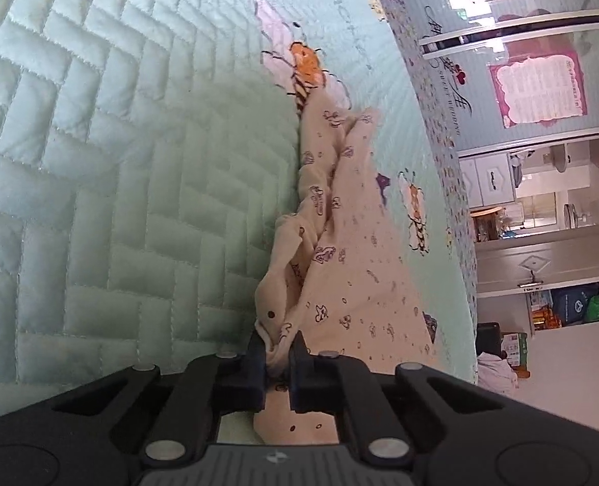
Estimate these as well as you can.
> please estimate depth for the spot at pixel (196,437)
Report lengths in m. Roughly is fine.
Depth: 0.06 m.
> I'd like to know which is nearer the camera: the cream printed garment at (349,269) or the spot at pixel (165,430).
It looks like the spot at pixel (165,430) is nearer.
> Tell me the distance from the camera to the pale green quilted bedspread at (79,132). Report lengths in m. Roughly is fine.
The pale green quilted bedspread at (79,132) sits about 0.11 m away.
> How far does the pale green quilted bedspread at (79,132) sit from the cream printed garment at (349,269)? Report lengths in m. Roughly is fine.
My estimate is 0.16 m.
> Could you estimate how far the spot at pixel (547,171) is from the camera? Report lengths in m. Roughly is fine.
Somewhere near 2.62 m.
